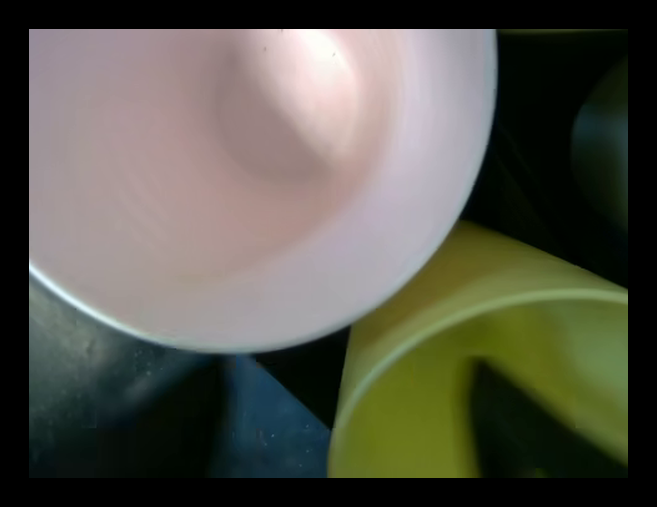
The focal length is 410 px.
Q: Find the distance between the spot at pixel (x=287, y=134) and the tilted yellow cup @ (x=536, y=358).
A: 10.1 centimetres
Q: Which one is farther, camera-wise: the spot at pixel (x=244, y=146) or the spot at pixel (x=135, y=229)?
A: the spot at pixel (x=244, y=146)
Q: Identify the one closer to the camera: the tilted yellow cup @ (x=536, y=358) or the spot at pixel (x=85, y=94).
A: the spot at pixel (x=85, y=94)
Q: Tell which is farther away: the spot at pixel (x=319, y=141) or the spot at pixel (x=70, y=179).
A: the spot at pixel (x=319, y=141)
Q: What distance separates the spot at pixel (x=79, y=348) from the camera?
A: 16.5 centimetres
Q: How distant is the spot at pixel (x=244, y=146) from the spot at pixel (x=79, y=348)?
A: 11.2 centimetres
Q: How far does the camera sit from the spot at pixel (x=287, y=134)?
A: 13.0 centimetres
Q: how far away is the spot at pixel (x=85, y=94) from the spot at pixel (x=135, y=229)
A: 2.7 centimetres
